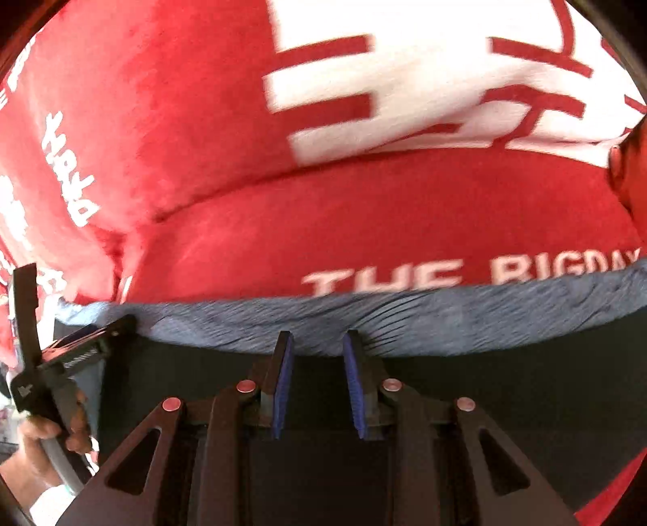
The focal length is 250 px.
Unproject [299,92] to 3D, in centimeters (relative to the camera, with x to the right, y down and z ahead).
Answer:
(-1.0, -10.3, 11.3)

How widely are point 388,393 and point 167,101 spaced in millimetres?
197

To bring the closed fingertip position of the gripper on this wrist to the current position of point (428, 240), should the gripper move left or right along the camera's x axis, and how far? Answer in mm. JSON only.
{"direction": "right", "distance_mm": 65}

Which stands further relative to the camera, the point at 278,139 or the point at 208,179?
the point at 208,179

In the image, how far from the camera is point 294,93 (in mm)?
113

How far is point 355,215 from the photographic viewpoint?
161mm

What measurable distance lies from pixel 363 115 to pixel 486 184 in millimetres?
98

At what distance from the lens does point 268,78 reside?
0.345ft

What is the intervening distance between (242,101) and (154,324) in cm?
17.2

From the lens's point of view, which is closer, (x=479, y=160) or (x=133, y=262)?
(x=479, y=160)

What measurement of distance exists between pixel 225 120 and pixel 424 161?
5.59 inches

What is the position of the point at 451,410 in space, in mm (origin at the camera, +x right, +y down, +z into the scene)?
(45, 46, 67)

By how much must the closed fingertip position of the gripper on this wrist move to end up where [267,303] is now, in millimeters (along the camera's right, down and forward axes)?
(-29, -20, 10)

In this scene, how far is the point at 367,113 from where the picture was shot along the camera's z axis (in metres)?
0.126

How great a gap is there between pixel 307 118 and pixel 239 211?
9.9 cm

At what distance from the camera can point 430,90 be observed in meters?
0.105

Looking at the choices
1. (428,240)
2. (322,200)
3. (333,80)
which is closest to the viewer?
(333,80)

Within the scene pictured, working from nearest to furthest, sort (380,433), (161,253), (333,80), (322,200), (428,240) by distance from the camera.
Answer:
(380,433) → (333,80) → (428,240) → (322,200) → (161,253)

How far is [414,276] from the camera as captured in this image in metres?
0.132

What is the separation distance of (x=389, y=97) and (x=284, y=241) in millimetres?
118

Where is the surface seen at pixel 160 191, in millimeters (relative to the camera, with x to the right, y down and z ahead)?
(-139, -74, 180)

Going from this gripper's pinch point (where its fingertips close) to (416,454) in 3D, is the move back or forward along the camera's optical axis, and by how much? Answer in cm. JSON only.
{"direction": "back", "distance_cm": 8.0}

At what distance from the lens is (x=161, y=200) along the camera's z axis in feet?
0.636

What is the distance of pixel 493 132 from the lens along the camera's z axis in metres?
0.131

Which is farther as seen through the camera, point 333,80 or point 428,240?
point 428,240

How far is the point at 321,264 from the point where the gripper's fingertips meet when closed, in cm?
4.9

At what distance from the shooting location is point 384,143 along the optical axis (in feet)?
0.502
